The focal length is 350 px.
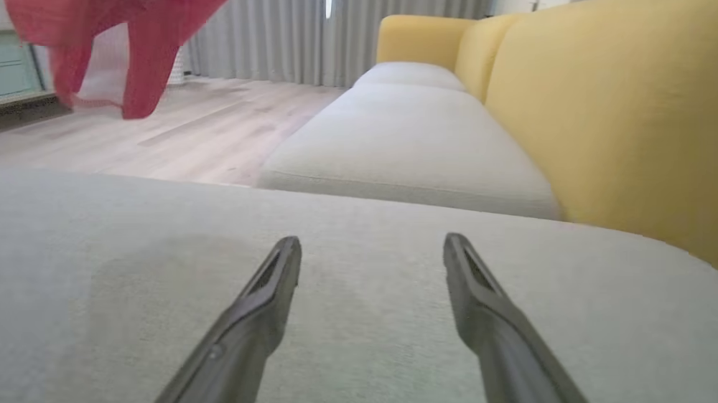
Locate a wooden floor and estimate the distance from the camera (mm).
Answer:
(194, 124), 2099 mm

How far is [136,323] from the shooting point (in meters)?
0.227

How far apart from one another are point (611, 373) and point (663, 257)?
0.768 ft

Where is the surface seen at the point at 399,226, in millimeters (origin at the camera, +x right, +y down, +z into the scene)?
(43, 26, 370)

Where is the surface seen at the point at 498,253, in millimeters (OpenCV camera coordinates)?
(135, 50, 336)

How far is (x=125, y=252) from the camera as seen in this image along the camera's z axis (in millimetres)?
295

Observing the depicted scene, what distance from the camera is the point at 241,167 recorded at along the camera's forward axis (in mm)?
1537

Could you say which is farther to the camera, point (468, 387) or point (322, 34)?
point (322, 34)

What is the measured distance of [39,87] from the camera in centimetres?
194.9

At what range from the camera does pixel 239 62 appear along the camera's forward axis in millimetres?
3735

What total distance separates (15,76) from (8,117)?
0.386m

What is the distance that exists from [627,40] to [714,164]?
0.226 m

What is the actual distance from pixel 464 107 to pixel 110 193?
98.3 centimetres

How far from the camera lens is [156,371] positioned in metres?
0.198

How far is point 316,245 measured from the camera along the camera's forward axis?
12.57 inches

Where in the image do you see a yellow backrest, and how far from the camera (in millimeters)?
[660,110], 461 millimeters

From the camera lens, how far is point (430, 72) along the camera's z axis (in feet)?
6.891

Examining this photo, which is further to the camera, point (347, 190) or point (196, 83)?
point (196, 83)

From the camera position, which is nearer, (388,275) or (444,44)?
(388,275)
